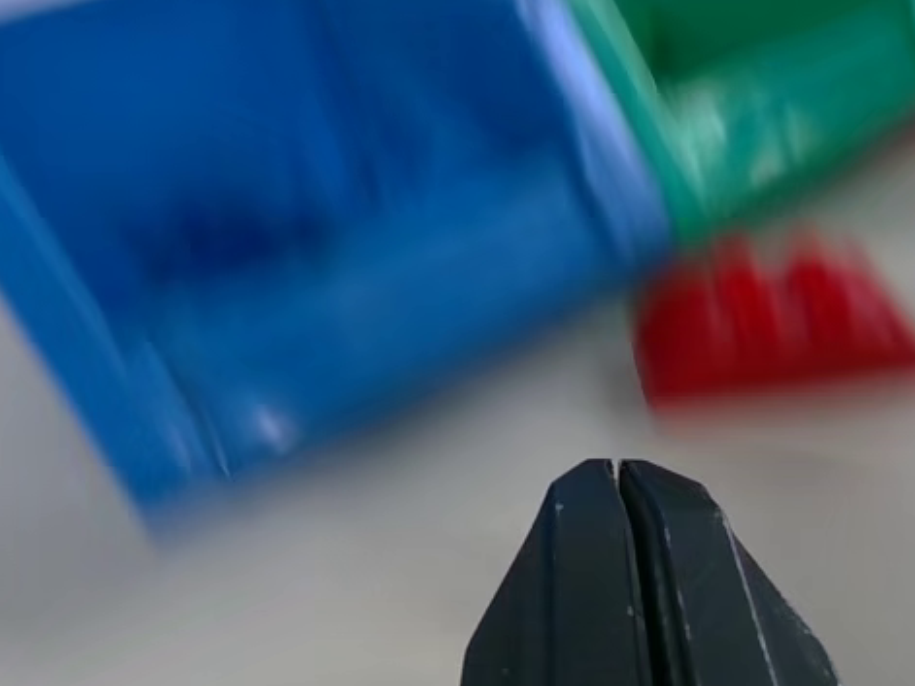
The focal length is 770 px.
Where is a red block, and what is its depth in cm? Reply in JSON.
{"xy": [725, 327], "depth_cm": 16.6}
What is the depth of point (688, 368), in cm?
16.6
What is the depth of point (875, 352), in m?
0.16
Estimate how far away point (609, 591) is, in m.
0.07
